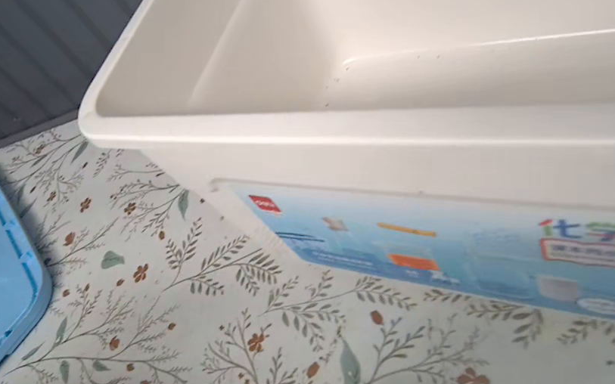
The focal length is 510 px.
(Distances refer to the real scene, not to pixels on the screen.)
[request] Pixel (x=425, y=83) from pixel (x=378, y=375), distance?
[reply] approx 8.3 in
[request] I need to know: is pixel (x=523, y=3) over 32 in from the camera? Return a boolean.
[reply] False
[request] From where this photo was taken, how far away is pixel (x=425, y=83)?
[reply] It's roughly 16.0 in from the lens.
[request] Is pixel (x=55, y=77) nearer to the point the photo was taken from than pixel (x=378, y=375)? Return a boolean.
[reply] False
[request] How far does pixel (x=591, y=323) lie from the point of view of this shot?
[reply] Estimated at 10.9 in.
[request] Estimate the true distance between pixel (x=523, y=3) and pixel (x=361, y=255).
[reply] Estimated: 7.9 in.
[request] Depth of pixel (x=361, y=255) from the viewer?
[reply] 11.7 in.
